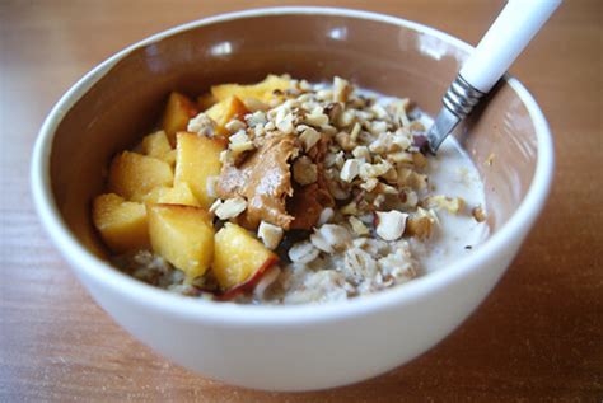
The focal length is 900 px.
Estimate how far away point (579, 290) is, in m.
0.29
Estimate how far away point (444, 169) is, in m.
0.30
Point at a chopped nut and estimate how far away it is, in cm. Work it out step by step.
Position in the image: (445, 204)
Endpoints: (425, 201), (463, 206)
Size in the image = √((463 − 425)² + (206 − 201)²) = 38 px
True size ≈ 1.2 cm
Distance from the camera = focal length × true size / size in the image = 900 × 1.2 / 38 = 28.4 cm
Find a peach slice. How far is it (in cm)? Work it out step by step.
Position in the image: (252, 89)
Endpoints: (211, 93), (290, 84)
Size in the image = √((290 − 211)² + (93 − 84)²) = 80 px
True size ≈ 2.9 cm
Distance from the camera = focal length × true size / size in the image = 900 × 2.9 / 80 = 32.6 cm
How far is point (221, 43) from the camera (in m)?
0.34
